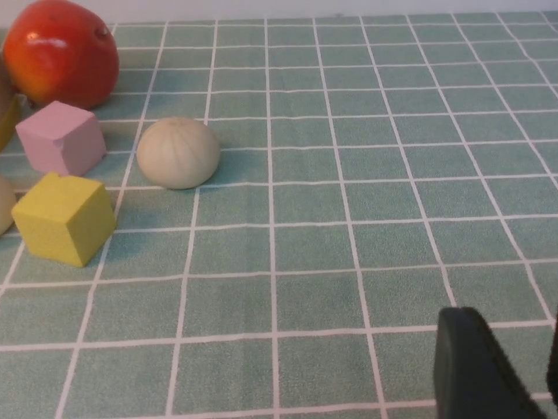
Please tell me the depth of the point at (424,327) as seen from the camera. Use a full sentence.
In camera coordinates, the point at (424,327) has a depth of 26.6 cm.
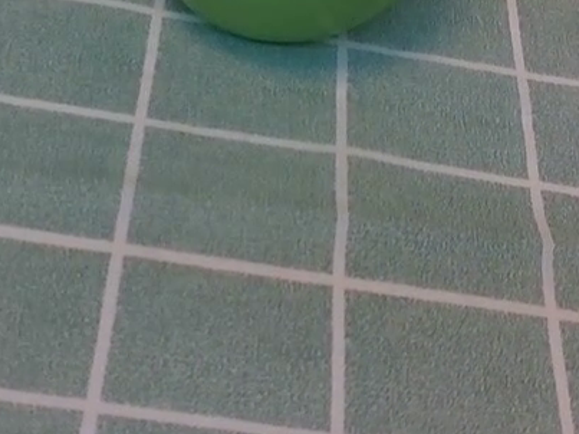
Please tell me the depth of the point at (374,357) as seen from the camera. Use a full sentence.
In camera coordinates, the point at (374,357) has a depth of 26.8 cm.
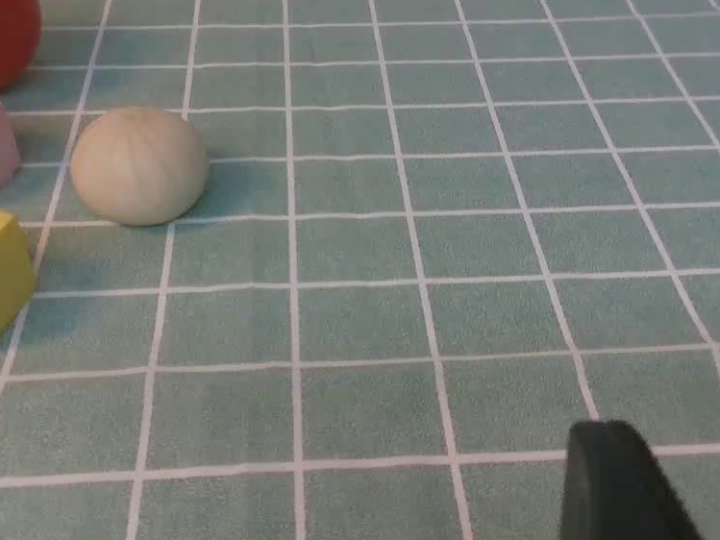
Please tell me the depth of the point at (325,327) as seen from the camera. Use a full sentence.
In camera coordinates, the point at (325,327) has a depth of 31.0 cm.
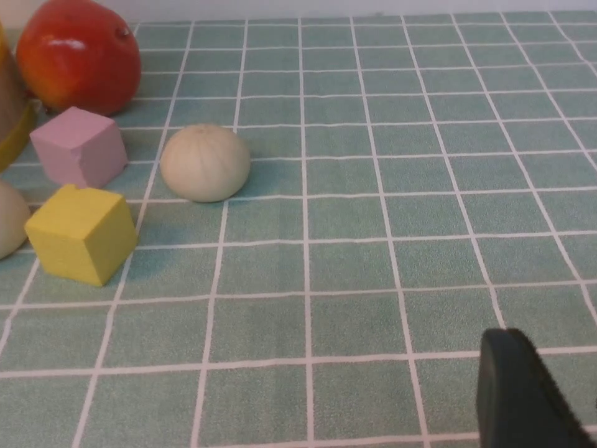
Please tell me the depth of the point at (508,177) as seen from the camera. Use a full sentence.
In camera coordinates, the point at (508,177) has a depth of 36.2 cm.
